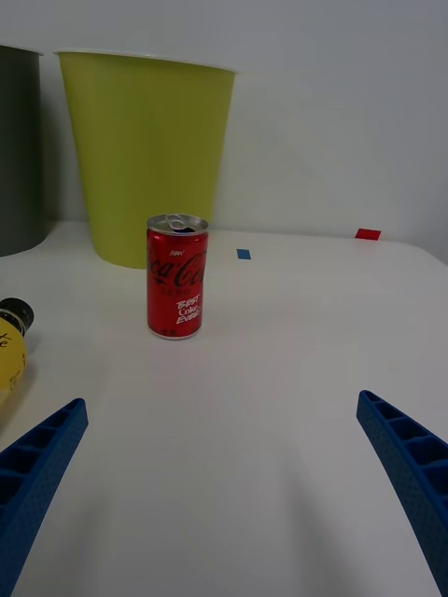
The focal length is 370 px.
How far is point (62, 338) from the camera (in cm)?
32.6
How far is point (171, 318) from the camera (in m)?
0.325
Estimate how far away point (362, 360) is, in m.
0.341
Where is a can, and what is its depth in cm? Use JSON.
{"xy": [176, 277], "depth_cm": 30.4}
